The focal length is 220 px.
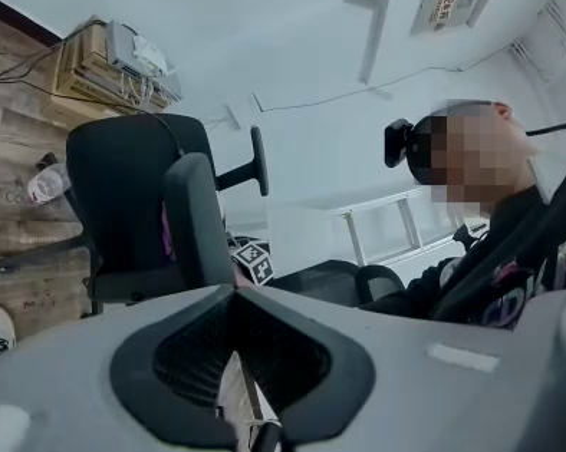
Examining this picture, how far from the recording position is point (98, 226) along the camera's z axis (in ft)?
0.906

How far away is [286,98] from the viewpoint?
1.319m

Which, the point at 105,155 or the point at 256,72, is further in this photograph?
the point at 256,72

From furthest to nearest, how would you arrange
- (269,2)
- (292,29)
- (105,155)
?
(292,29)
(269,2)
(105,155)

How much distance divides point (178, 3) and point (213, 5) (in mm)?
145

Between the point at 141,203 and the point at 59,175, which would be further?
the point at 59,175

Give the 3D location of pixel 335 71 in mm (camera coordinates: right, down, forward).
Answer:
(384, -961, 1187)

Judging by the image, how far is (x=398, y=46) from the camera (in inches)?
38.19

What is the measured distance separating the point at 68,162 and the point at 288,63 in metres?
1.223

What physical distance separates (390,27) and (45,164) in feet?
5.332

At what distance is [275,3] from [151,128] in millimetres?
836

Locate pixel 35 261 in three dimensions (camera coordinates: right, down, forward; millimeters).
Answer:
(-739, 164, 415)

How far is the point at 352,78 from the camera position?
4.261 ft

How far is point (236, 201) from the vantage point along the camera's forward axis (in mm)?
1576

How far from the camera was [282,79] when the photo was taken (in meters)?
1.141

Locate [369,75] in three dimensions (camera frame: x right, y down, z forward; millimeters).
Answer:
(616, -934, 1201)

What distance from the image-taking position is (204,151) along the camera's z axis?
62.2 cm

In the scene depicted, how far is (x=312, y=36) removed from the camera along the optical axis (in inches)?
34.95

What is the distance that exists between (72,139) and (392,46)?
151.0cm

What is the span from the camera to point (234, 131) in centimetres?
141.5

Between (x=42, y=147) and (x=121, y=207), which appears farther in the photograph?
(x=42, y=147)

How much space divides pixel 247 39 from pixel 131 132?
2.842ft

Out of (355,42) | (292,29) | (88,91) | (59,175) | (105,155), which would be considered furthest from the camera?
(355,42)
